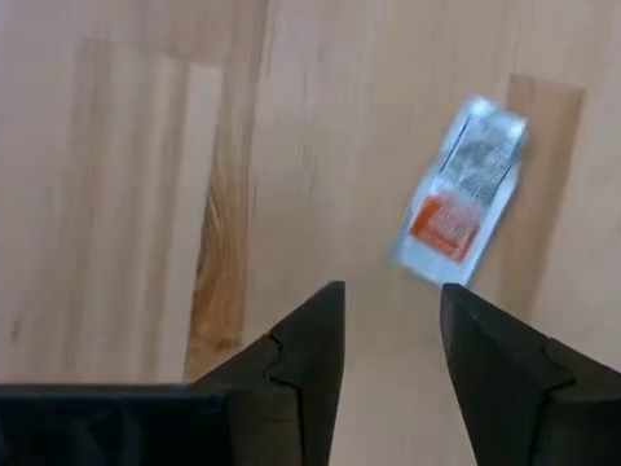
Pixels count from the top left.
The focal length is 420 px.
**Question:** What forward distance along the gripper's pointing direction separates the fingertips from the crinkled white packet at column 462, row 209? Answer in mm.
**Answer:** 39mm

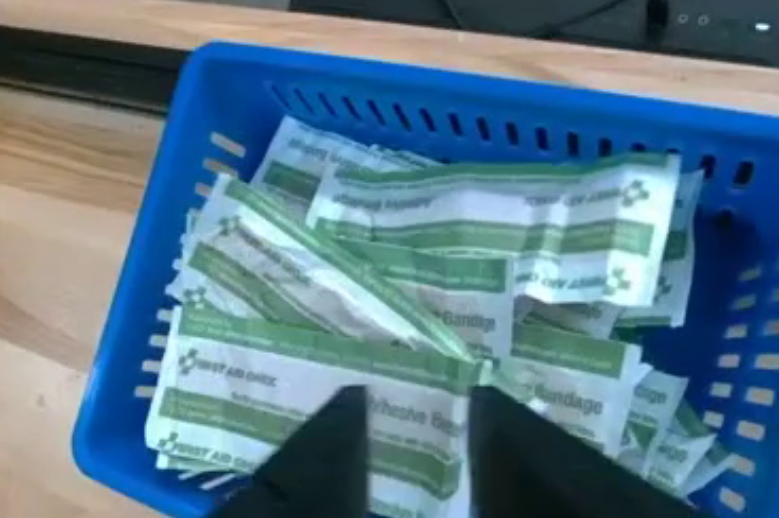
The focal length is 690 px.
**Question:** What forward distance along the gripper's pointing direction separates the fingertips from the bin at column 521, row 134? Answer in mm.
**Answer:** 63mm

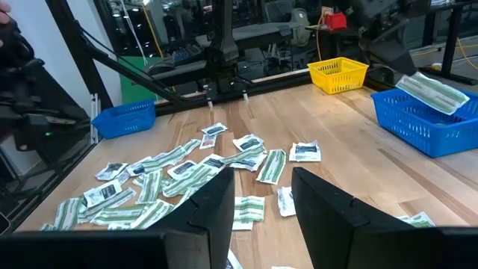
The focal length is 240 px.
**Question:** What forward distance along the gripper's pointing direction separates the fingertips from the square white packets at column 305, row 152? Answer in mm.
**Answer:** 276mm

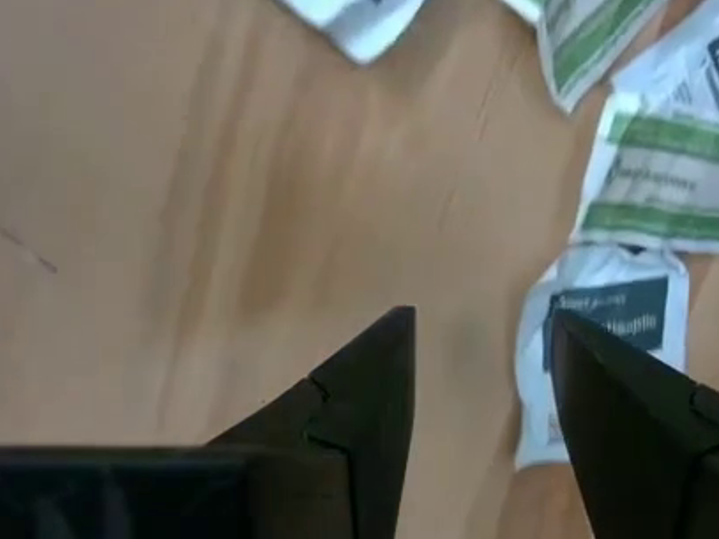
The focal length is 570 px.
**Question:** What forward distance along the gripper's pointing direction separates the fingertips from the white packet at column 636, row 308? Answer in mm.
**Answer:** 34mm

